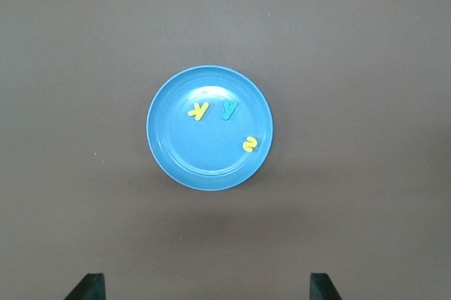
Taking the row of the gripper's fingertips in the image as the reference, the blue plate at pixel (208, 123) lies above it.
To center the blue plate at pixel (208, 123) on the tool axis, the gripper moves 3 centimeters left and 7 centimeters up.
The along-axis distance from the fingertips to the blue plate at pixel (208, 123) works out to 40 centimeters.
